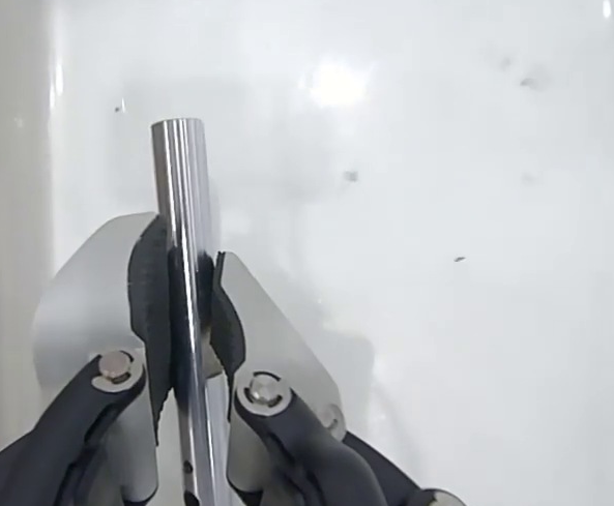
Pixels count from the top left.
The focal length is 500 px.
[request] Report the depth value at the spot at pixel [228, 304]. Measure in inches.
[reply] It's roughly 4.4in from the lens.
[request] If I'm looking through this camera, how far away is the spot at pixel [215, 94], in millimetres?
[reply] Its depth is about 151mm.
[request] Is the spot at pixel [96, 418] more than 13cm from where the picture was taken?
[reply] Nope.
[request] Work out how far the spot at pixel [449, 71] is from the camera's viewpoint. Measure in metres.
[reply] Somewhere near 0.154m.
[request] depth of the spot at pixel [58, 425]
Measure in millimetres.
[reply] Somewhere near 74mm.
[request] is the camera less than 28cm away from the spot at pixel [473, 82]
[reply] Yep.
